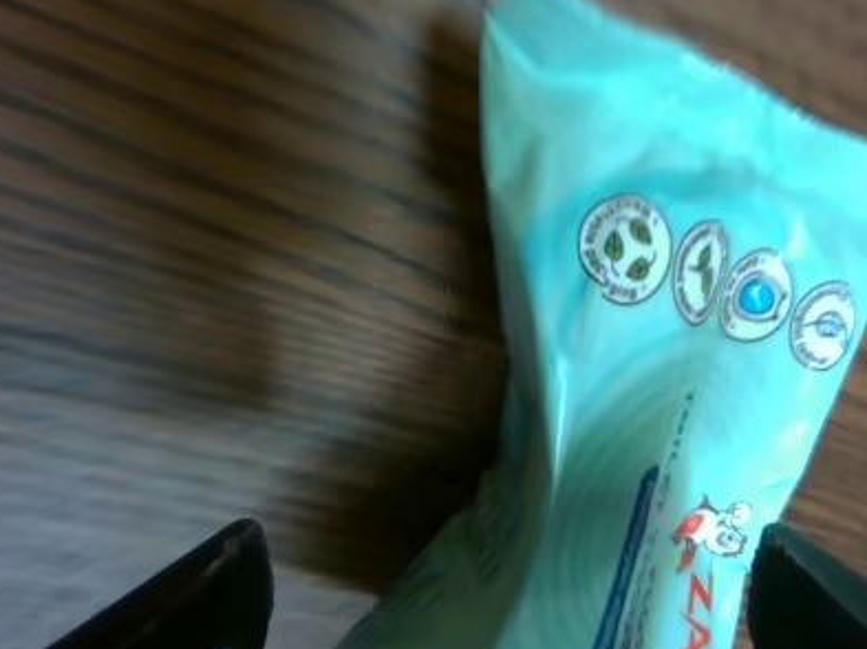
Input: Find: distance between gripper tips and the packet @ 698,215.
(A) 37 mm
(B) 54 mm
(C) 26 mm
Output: (B) 54 mm
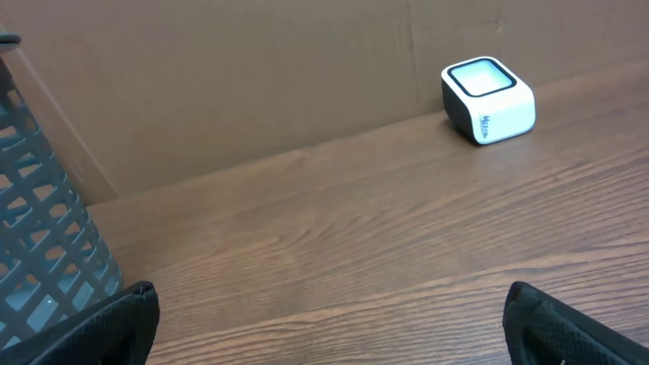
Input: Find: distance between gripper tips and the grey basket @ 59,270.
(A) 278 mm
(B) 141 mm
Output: (A) 278 mm
